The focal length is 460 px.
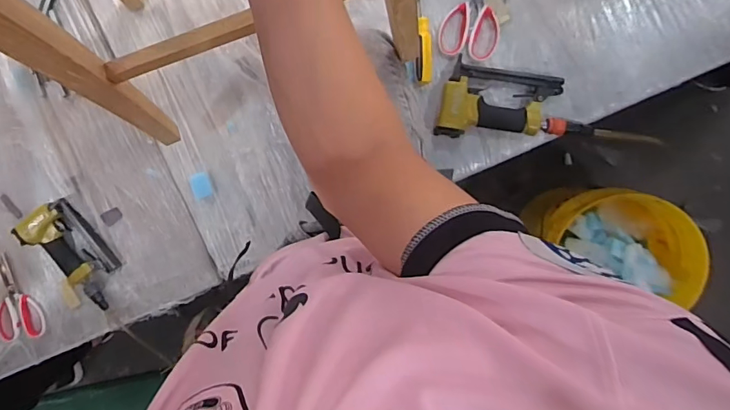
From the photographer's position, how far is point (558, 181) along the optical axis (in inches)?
58.95

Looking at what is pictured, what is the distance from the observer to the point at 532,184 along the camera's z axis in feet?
4.928

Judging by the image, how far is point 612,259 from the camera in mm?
1213

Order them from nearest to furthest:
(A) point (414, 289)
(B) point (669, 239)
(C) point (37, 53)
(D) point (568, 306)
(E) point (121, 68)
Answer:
(D) point (568, 306)
(A) point (414, 289)
(C) point (37, 53)
(E) point (121, 68)
(B) point (669, 239)

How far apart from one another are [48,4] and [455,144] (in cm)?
82.6

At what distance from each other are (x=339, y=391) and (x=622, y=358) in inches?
5.04

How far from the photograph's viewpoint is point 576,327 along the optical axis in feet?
0.746

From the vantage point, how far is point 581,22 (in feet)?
2.710

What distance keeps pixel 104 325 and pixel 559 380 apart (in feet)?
3.139

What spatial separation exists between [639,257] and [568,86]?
528 mm

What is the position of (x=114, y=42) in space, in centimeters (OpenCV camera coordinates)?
(-49.0, -31.6, 82.0)

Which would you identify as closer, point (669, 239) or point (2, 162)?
point (2, 162)

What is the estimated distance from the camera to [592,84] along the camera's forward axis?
0.836 metres

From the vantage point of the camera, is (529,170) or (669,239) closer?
(669,239)

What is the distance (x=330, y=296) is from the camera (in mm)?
324

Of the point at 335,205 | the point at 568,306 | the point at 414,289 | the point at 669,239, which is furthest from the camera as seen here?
the point at 669,239

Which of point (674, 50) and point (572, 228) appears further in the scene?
point (572, 228)

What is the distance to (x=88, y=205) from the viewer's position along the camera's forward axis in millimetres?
859

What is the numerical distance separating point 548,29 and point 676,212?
0.567m

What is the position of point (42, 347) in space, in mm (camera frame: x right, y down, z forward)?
(-688, 305, 920)

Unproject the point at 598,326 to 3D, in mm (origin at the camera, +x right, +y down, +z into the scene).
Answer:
(99, 52, 223)

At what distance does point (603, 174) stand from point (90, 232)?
4.614 ft

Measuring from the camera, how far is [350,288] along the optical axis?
1.065 feet
